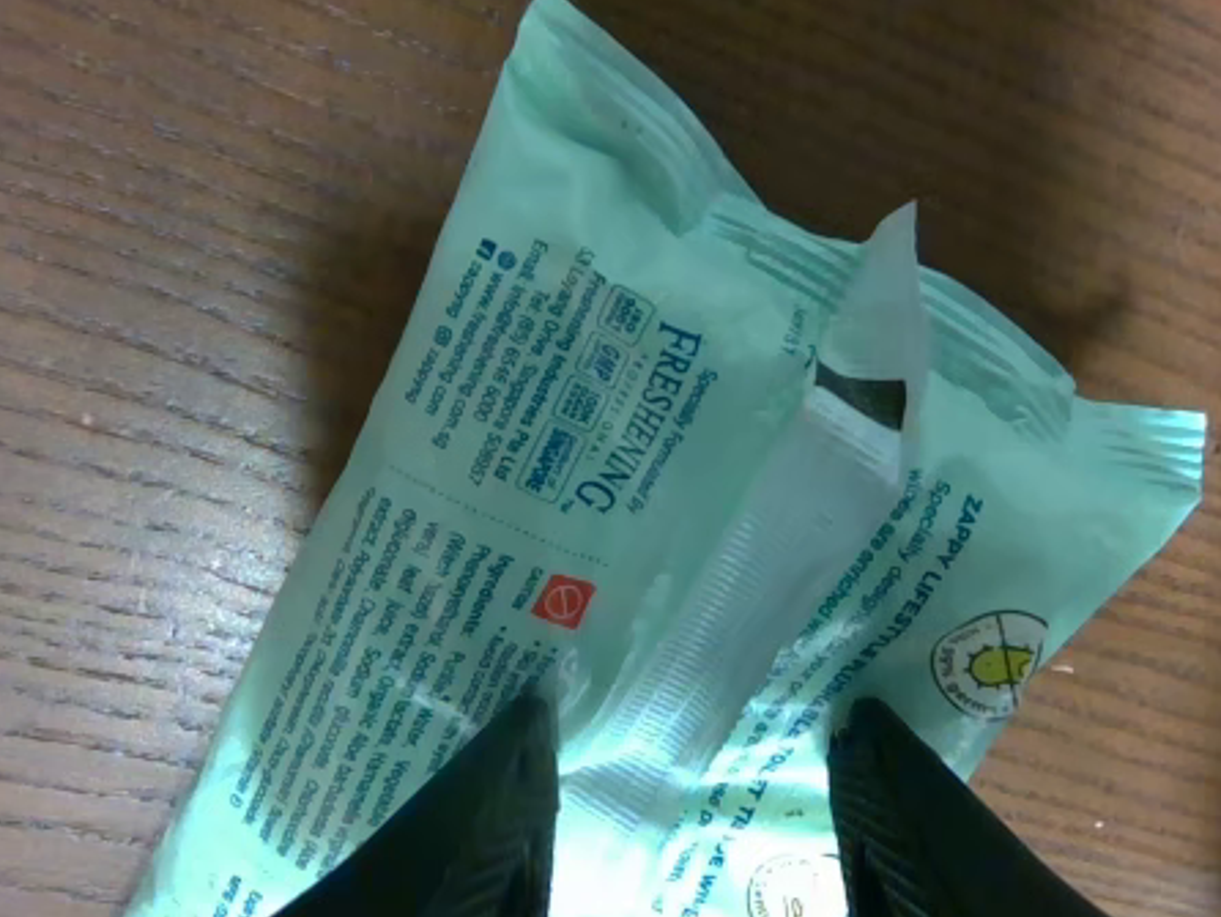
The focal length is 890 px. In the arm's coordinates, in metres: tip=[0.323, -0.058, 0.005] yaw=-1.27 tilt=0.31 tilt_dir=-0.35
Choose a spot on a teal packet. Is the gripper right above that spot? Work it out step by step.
Teal packet: at (707, 414)
Going straight down, the gripper lands at: (677, 748)
Error right in the image ≈ 0.003 m
Error up in the image ≈ 0.037 m
Image right, in the arm's axes = (cos(yaw), sin(yaw)) = (cos(-1.27), sin(-1.27)) = (0.296, -0.955)
Image up, in the arm's axes = (-sin(yaw), cos(yaw)) = (0.955, 0.296)
Move = error right · image right + error up · image up = 0.003 · (0.296, -0.955) + 0.037 · (0.955, 0.296) = (0.036, 0.008) m
Target = tip + move = (0.323, -0.058) + (0.036, 0.008) = (0.359, -0.050) m
Length of the move = √(0.036² + 0.008²) = 0.037 m
Lined up (within 0.02 m)? 0.037 ≥ 0.02, so no
